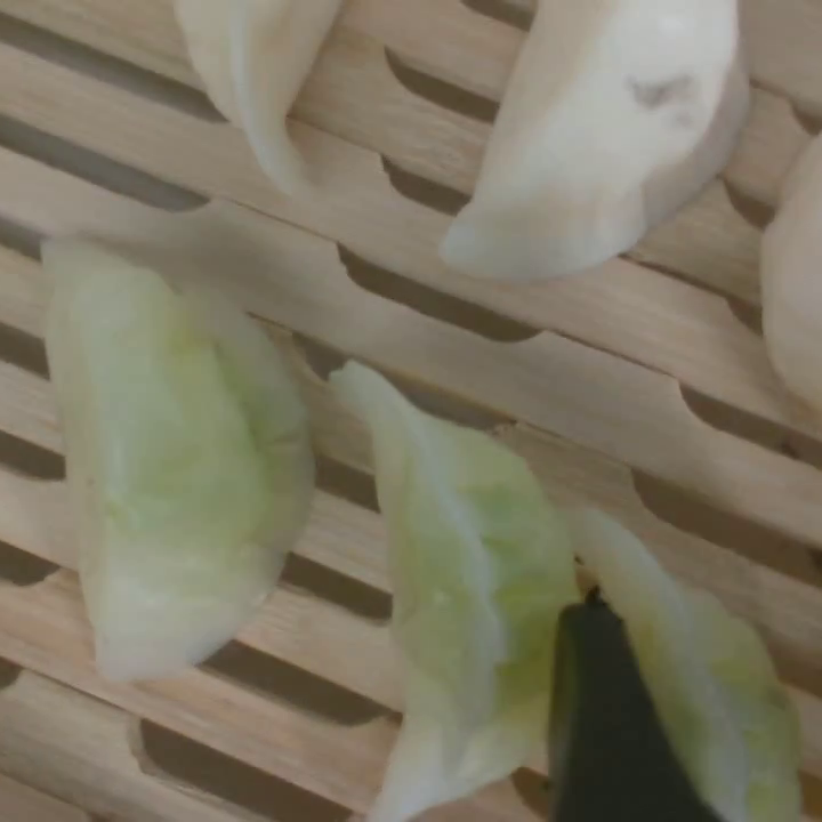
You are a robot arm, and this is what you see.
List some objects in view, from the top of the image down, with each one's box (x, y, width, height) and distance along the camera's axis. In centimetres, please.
1. white dumpling: [442, 0, 307, 279], 12.0 cm
2. white dumpling: [176, 0, 166, 194], 12.7 cm
3. white dumpling: [43, 237, 271, 443], 12.0 cm
4. white dumpling: [330, 362, 249, 460], 11.7 cm
5. white dumpling: [566, 509, 235, 313], 11.4 cm

